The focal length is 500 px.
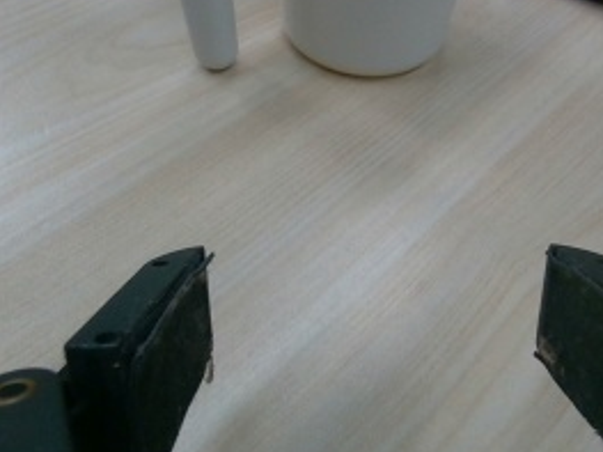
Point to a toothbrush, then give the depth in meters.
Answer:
(207, 17), 0.182 meters

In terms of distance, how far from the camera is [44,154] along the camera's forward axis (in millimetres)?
177

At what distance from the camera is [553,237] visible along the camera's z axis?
0.16m

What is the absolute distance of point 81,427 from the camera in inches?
2.64

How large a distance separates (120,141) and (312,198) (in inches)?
2.85

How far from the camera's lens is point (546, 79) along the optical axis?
0.21 metres

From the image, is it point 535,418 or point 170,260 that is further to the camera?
point 535,418

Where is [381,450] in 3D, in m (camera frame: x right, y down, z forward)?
(0.020, 0.055, 0.119)

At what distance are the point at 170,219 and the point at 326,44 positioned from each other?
9.3cm

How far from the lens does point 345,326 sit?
139mm

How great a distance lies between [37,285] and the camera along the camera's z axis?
0.482 feet

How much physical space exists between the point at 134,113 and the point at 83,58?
41 mm

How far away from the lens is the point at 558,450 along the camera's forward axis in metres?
0.12

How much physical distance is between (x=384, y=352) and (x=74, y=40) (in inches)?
7.15

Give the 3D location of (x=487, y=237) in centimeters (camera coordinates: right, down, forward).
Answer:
(6.0, 0.4, 15.7)

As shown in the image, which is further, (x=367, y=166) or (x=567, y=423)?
(x=367, y=166)

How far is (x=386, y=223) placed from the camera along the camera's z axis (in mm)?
161

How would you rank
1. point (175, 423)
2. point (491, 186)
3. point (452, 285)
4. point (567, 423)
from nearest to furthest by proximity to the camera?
point (175, 423) < point (567, 423) < point (452, 285) < point (491, 186)
